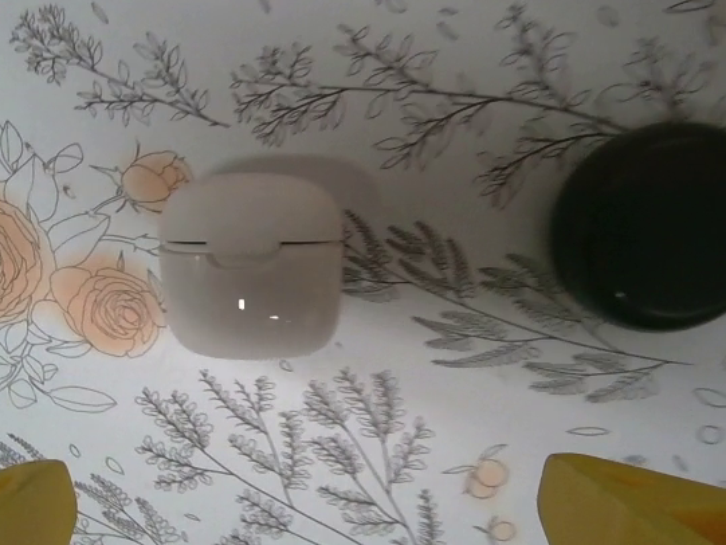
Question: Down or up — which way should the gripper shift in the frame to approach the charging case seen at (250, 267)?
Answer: Up

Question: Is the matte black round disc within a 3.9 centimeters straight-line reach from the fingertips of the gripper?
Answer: Nope

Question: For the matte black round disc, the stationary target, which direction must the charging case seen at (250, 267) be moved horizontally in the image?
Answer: Right

